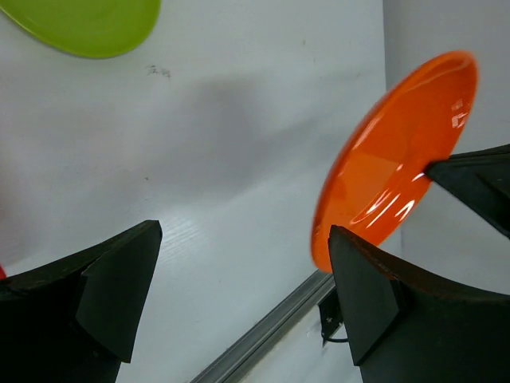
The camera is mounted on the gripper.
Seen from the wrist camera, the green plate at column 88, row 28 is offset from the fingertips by 14.3 centimetres left.
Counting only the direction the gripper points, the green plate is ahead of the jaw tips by 20.4 centimetres.
